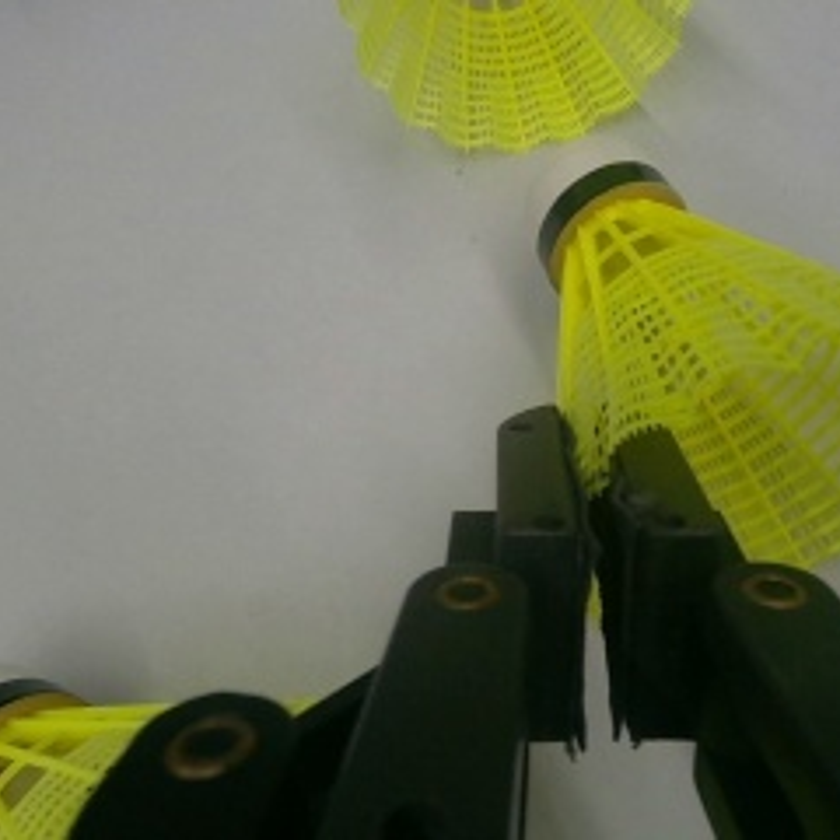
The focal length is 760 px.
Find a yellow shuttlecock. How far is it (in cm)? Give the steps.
Position in the image: (502, 75)
Edges: (365, 75), (649, 75)
Span in the image = 649 - 365 = 284 px
Physical span ≈ 5.9 cm
Depth = focal length * physical span / span in the image = 760 * 5.9 / 284 = 15.8 cm
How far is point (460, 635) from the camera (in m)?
0.063
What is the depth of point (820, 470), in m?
0.117
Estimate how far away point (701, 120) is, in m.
0.161
